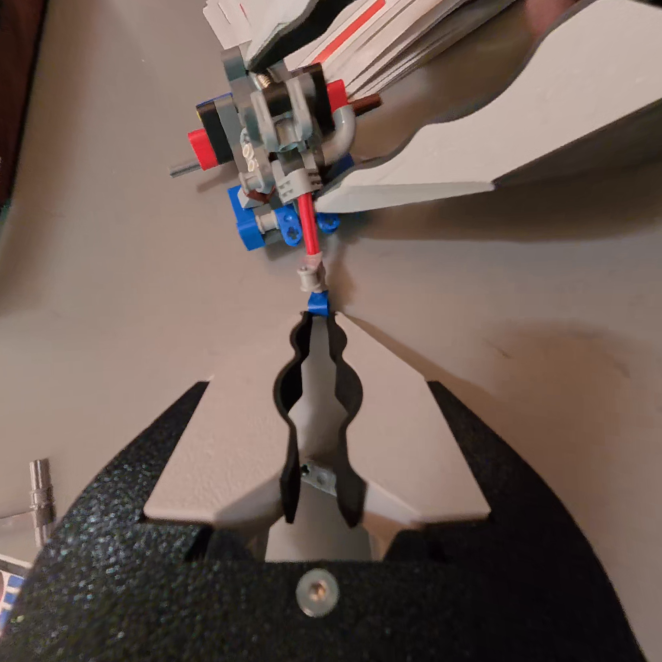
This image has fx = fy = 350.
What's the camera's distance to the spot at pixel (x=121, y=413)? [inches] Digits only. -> 6.4
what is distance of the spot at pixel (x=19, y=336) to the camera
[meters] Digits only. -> 0.182
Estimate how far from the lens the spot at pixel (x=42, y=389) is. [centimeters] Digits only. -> 17.3
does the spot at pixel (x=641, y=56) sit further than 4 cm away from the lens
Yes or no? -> yes
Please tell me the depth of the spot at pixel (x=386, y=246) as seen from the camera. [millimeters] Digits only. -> 158
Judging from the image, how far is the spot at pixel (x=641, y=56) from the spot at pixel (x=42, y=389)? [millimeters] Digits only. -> 251
